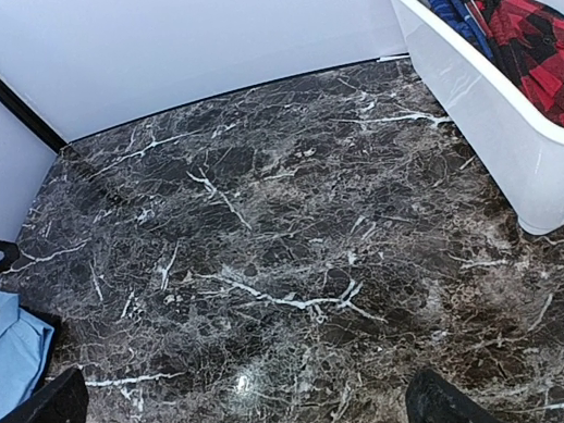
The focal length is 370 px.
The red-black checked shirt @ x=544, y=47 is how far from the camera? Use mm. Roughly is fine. around 294 mm
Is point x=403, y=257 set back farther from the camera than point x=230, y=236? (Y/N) N
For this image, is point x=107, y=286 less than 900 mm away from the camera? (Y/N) Y
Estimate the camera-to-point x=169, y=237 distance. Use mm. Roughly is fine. around 493 mm
